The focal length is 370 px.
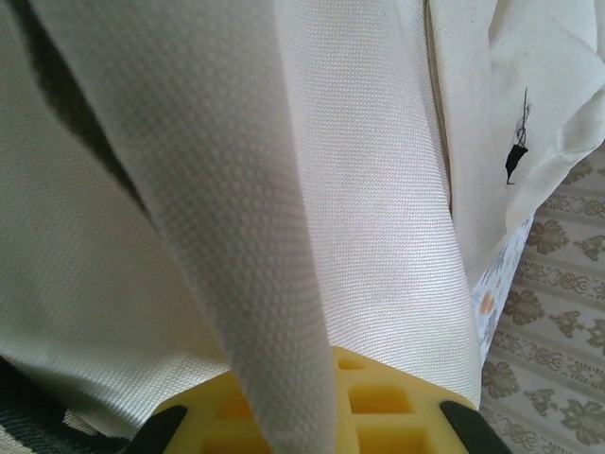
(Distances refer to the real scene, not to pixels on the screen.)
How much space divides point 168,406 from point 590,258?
779 millimetres

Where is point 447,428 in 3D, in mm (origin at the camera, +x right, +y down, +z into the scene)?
(22, 31, 56)

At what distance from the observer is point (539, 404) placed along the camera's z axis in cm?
62.2

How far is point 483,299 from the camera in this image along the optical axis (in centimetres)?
54.2

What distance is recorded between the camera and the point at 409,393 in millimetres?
67

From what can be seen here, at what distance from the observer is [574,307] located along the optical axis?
0.633 metres

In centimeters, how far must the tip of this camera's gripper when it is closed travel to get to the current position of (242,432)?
3.8

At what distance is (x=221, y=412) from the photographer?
0.062 metres

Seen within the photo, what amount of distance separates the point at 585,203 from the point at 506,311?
0.800 feet

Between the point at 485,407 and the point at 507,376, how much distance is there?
2.71 inches

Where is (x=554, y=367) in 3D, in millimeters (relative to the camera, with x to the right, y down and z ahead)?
(427, 240, 625)

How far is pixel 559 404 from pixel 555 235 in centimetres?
29.4

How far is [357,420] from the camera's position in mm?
57

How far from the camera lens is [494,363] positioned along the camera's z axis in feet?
2.232

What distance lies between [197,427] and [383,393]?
35 mm

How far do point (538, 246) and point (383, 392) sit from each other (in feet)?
2.481

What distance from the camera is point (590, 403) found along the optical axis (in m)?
0.585

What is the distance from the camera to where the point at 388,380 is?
72 mm

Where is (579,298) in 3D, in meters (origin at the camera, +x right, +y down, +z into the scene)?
(0.475, 0.123, 0.633)
